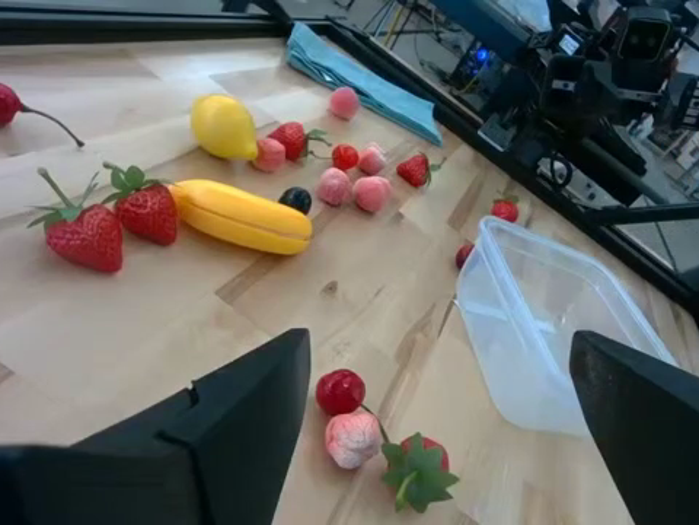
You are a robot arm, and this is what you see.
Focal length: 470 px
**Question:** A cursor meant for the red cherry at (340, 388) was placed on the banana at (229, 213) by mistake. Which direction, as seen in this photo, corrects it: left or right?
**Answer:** Right.

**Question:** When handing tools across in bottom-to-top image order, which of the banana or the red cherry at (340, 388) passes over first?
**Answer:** The red cherry.

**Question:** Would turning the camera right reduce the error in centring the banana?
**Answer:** No.

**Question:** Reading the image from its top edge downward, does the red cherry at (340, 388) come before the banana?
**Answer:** No.

